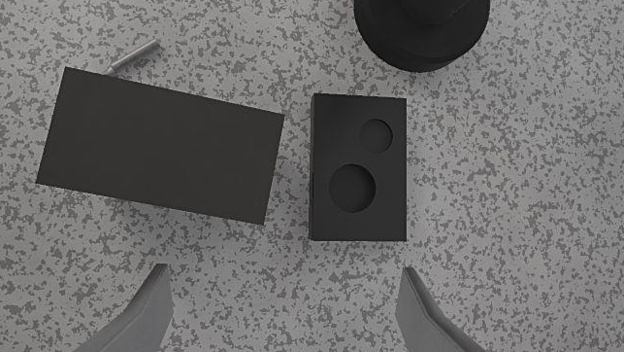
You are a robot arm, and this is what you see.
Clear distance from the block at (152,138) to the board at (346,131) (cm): 2.5
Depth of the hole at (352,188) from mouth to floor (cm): 1.0
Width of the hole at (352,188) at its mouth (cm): 3.1
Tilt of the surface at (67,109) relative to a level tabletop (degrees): 0
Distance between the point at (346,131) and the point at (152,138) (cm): 12.2
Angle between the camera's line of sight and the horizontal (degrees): 79
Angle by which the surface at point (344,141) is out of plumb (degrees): 90
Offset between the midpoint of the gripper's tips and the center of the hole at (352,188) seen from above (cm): 6.6
